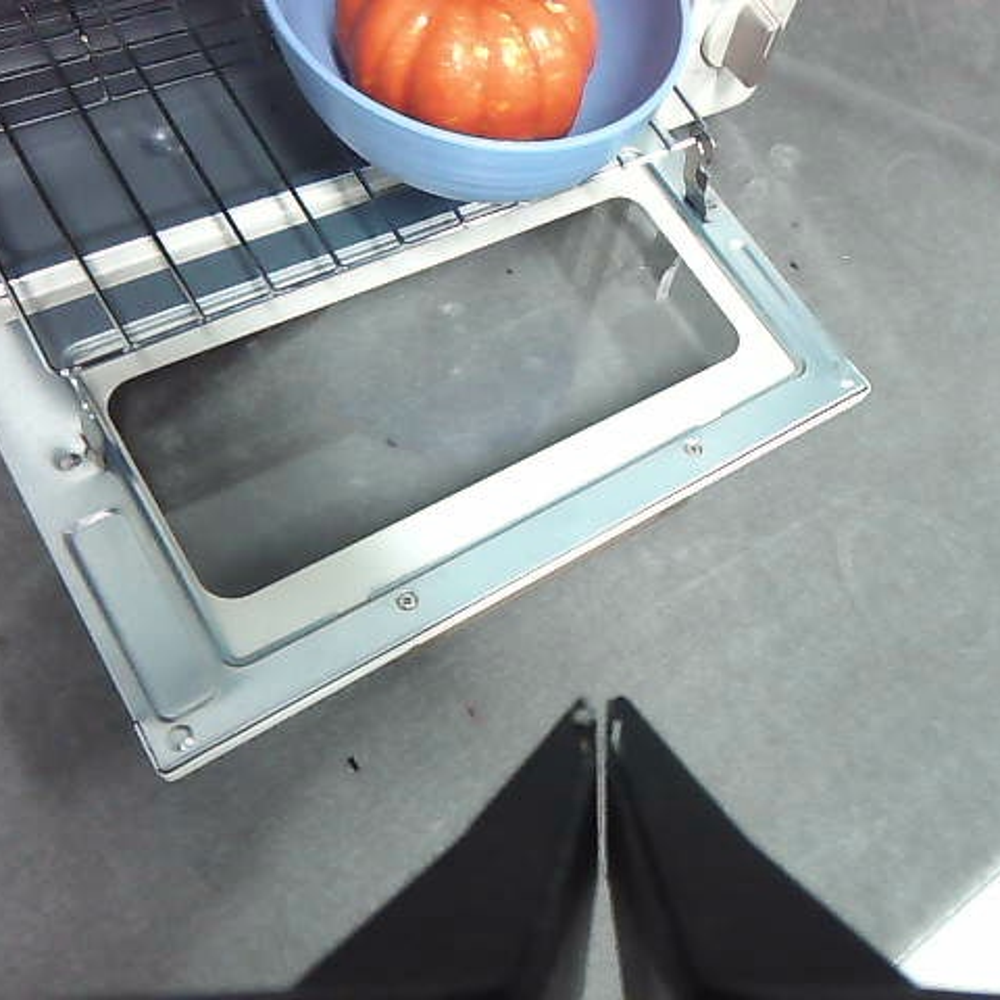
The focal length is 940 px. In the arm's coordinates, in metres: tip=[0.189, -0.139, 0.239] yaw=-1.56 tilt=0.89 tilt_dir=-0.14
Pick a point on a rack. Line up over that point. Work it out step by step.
Rack: at (86, 148)
Going straight down, the gripper lands at: (485, 917)
Gap right in the image ~ -0.166 m
Gap up in the image ~ 0.252 m
Image right, in the arm's axes = (cos(yaw), sin(yaw)) = (cos(-1.56), sin(-1.56)) = (0.011, -1.000)
Image up, in the arm's axes = (-sin(yaw), cos(yaw)) = (1.000, 0.011)
Move = gap right * image right + gap up * image up = -0.166 * (0.011, -1.000) + 0.252 * (1.000, 0.011) = (0.250, 0.169) m
New position = tip + move = (0.189, -0.139) + (0.250, 0.169) = (0.439, 0.030) m
Distance to move = sqrt(0.250**2 + 0.169**2) = 0.302 m
Already lined up (within 0.02 m)? 0.302 >= 0.02, so no
